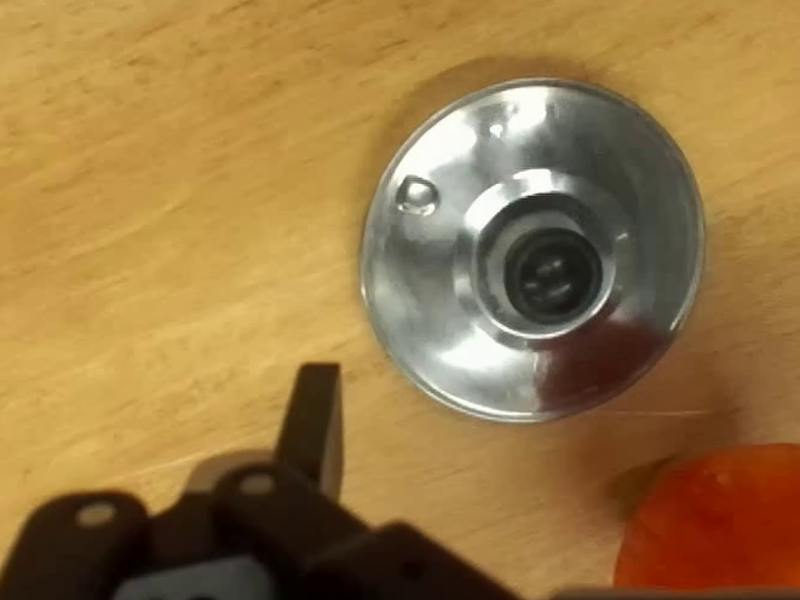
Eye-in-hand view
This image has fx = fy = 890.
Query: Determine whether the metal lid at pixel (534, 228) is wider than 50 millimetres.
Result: Yes.
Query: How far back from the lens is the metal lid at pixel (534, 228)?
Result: 22.6 centimetres.
